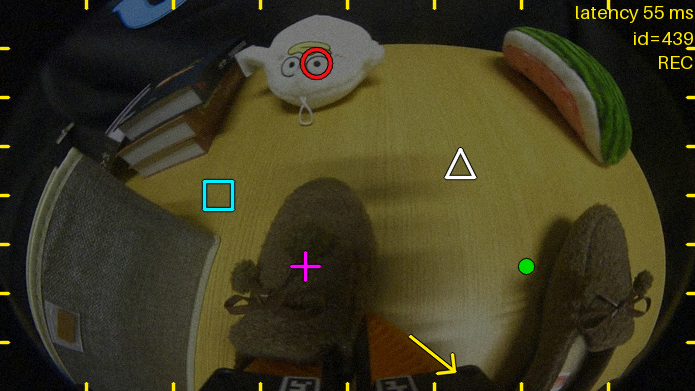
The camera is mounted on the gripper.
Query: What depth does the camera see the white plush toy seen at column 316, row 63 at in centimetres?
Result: Measured from the camera, the white plush toy seen at column 316, row 63 is 24.7 cm away.
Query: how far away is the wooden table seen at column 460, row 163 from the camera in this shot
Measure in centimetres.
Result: Along the camera's viewing axis, the wooden table seen at column 460, row 163 is 21.9 cm out.
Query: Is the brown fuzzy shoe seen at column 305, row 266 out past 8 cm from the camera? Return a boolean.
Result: true
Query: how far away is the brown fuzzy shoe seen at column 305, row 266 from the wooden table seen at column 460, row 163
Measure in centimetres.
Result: The segment joining the wooden table seen at column 460, row 163 and the brown fuzzy shoe seen at column 305, row 266 has a length of 18.4 cm.
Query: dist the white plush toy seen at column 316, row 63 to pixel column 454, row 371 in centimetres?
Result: As the crow flies, the white plush toy seen at column 316, row 63 to pixel column 454, row 371 is 32.3 cm.
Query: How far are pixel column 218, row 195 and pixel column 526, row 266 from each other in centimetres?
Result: Going straight from pixel column 218, row 195 to pixel column 526, row 266 covers 32.5 cm.
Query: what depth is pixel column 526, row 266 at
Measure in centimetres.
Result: Pixel column 526, row 266 sits 14.9 cm from the camera.
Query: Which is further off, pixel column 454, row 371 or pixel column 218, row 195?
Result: For pixel column 454, row 371 versus pixel column 218, row 195, the deeper object is pixel column 218, row 195.
